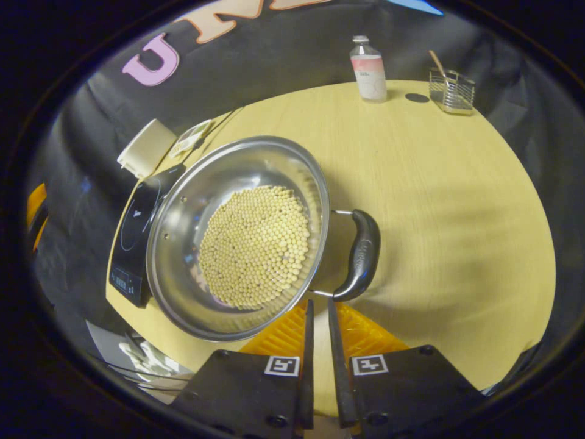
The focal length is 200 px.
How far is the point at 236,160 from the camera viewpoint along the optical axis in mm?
271

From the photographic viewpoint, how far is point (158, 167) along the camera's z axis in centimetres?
59.1

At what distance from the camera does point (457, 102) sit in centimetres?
19.5

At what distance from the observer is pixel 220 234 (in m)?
0.281

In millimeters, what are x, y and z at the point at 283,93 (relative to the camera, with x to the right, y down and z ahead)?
(-43, -427, 473)

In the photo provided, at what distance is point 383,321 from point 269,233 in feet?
0.590

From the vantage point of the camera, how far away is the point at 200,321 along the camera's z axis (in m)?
0.193

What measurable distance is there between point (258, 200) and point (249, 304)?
160mm

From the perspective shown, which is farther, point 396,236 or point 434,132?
point 434,132

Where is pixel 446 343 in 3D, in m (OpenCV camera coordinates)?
(0.153, 0.148, 0.112)

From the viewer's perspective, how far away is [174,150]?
1.828 ft

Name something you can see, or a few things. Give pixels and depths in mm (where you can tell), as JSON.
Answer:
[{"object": "pot", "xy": [186, 232], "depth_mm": 294}, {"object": "cooktop", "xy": [133, 244]}]

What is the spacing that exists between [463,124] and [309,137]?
0.300 m

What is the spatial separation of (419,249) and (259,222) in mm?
203

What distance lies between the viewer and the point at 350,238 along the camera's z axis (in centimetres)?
21.1

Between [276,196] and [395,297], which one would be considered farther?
[276,196]

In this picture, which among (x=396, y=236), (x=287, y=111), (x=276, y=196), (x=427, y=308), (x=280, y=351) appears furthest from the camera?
(x=287, y=111)

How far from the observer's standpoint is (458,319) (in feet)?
0.393
